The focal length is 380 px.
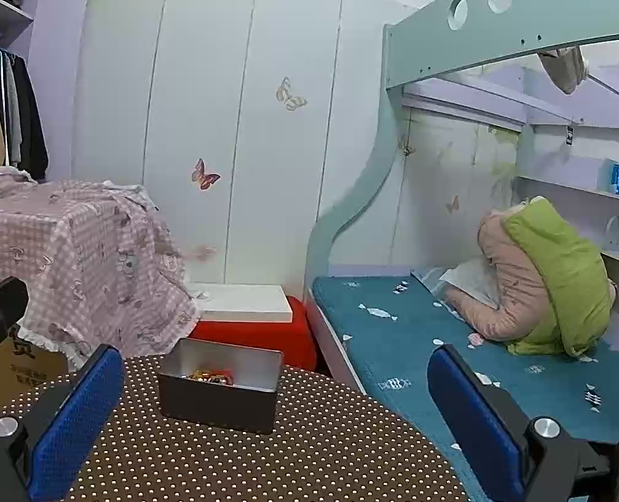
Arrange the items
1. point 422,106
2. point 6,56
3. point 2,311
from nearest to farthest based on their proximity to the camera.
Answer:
point 2,311, point 6,56, point 422,106

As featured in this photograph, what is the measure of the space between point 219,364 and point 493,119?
1.886 metres

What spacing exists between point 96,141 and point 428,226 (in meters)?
1.617

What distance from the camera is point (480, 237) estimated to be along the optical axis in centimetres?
149.7

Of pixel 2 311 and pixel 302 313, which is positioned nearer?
pixel 2 311

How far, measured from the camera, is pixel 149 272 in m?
1.284

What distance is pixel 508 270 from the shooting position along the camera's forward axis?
128.7cm

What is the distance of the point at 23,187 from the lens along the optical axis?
3.618ft

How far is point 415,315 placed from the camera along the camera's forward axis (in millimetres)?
1485

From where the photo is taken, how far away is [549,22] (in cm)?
62.8

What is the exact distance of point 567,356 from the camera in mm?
1167

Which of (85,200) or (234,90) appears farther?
(234,90)

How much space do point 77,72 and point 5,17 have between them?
0.450 meters

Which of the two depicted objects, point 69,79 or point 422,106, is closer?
point 69,79

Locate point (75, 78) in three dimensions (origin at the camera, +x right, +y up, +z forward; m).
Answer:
(-0.984, 0.740, 1.271)

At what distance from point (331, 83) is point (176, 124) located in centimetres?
69.9

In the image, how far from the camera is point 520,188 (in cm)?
185.7

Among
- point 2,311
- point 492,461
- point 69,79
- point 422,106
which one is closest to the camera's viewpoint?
point 492,461

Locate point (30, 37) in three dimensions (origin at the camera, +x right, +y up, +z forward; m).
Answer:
(-1.185, 0.932, 1.113)

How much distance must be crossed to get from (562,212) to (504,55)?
1084 millimetres

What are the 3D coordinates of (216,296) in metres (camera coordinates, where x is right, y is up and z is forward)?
(-0.390, -0.194, 1.556)

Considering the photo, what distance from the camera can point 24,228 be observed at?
0.781 metres

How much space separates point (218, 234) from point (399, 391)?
3.437 ft
